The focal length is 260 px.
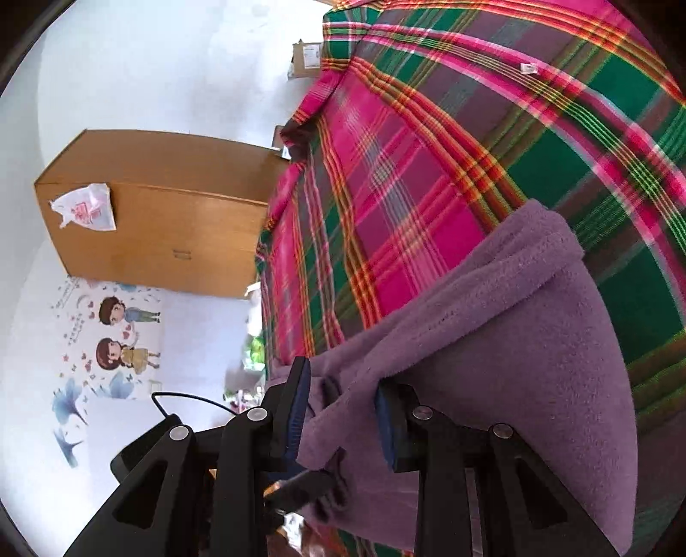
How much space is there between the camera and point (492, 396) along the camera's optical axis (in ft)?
0.297

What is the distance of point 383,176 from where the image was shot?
0.218 metres

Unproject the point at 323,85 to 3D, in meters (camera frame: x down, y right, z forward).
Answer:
(-0.370, -0.033, 0.361)

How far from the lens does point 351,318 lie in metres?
0.241

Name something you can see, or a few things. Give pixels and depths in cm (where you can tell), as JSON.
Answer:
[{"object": "purple garment", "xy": [493, 351], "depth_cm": 9.2}, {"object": "plastic bag", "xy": [83, 208]}, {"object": "wooden cabinet", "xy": [163, 214], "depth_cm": 99.0}, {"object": "plaid bedcover", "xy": [428, 171], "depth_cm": 16.6}]

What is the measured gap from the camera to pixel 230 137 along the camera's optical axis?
1.258m

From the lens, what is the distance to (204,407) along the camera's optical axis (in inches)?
49.57

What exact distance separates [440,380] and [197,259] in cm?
146.9

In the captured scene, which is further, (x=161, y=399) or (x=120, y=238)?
(x=161, y=399)

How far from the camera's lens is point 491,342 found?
9.2 cm

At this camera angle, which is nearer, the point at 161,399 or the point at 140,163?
the point at 140,163

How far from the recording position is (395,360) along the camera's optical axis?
0.104 m

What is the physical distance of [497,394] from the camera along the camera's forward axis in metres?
0.089

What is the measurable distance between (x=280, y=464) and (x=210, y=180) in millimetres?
1271

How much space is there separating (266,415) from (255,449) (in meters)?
0.014

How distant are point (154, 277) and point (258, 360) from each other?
35.68 inches

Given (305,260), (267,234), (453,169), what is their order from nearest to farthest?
1. (453,169)
2. (305,260)
3. (267,234)

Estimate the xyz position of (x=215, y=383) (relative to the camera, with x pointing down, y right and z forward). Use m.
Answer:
(0.516, -0.740, 1.365)
